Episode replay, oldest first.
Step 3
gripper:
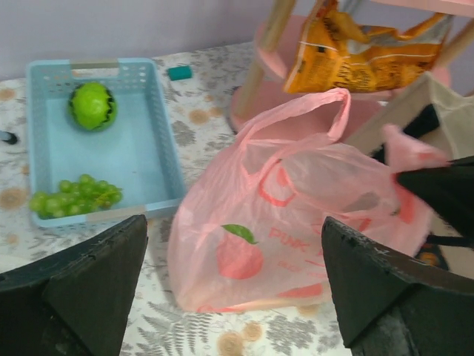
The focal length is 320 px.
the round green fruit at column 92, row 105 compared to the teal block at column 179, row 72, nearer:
the round green fruit
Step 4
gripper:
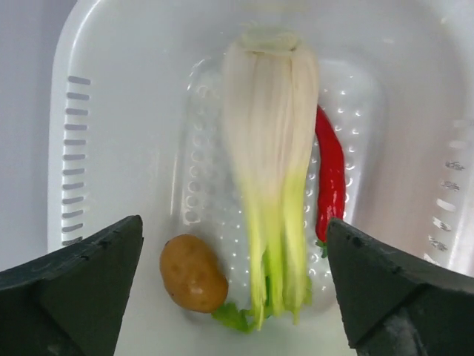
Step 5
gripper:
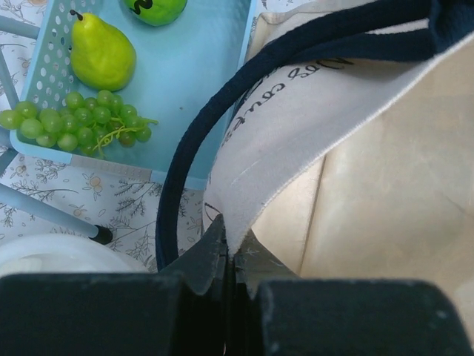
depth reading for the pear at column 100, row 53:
336 mm
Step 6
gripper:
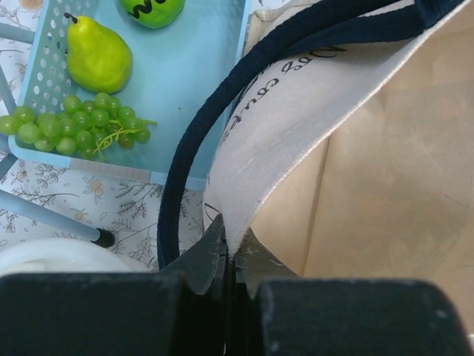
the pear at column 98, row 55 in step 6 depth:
335 mm
